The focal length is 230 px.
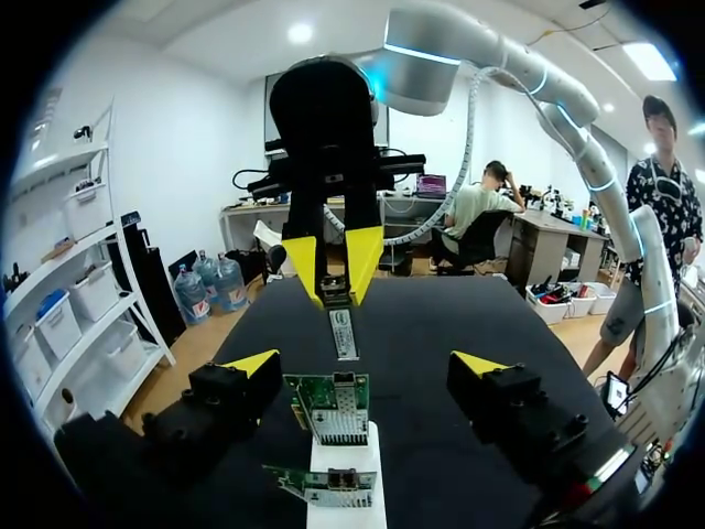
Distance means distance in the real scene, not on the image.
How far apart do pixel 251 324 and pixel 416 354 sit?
1.088 feet

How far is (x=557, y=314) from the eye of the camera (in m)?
1.37

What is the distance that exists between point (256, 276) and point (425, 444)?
2.53 m

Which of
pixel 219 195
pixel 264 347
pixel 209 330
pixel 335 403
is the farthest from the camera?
pixel 219 195

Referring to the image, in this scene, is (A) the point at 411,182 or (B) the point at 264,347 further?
(A) the point at 411,182

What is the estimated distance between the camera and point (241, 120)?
2.34m

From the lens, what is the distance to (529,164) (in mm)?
2243

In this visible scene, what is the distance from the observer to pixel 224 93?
1.83 metres

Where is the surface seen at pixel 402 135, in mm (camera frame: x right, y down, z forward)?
(483, -1664, 2500)

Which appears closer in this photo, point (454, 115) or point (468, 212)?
point (468, 212)

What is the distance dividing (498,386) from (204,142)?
2.87m

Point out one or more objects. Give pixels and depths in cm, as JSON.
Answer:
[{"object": "slim silver optical module", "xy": [344, 332], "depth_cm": 14.5}]

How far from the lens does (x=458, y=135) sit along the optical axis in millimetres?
2387

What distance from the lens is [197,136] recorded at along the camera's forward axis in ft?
5.49

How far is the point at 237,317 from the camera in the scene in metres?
1.68

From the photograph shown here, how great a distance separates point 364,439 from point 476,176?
10.071 ft

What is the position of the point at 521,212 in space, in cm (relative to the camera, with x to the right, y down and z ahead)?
(123.7, -44.8, 147.0)

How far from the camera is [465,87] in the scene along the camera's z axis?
2.08m
